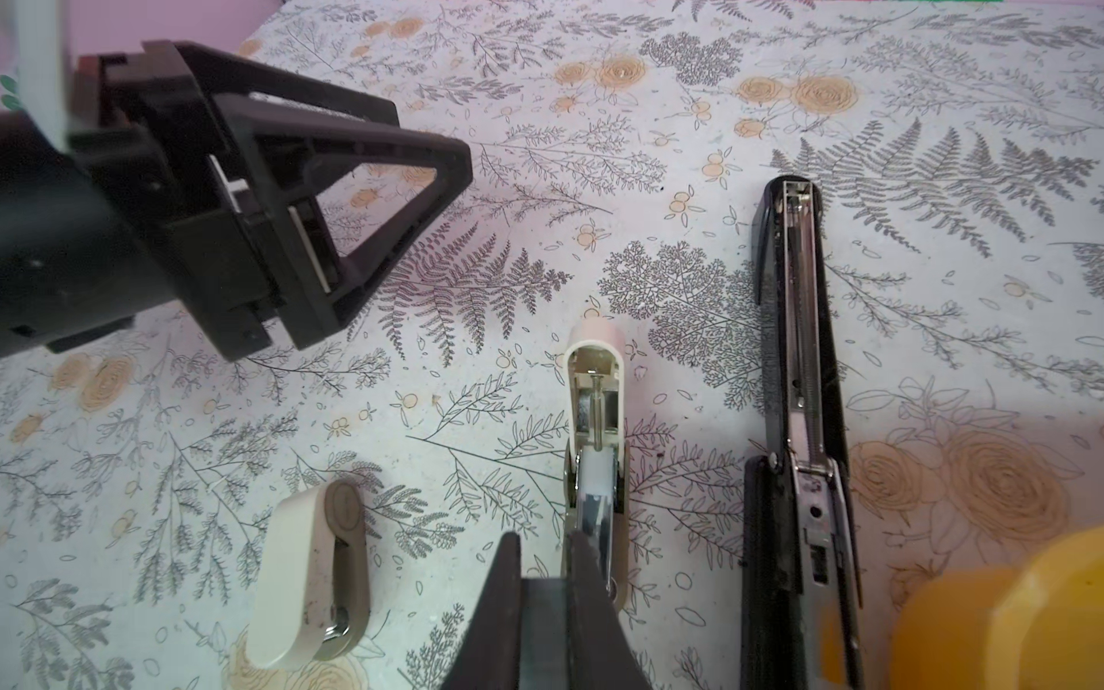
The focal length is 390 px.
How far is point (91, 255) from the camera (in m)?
0.10
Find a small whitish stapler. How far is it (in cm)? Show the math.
Position in the image: (308, 624)
Edge pixels: (261, 568), (368, 585)
Span in pixels = √((368 − 261)² + (585 − 568)²) = 108 px
Physical span ≈ 4.3 cm
Depth = focal length × physical span / span in pixels = 390 × 4.3 / 108 = 15.5 cm
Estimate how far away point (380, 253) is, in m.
0.14
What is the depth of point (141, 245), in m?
0.10
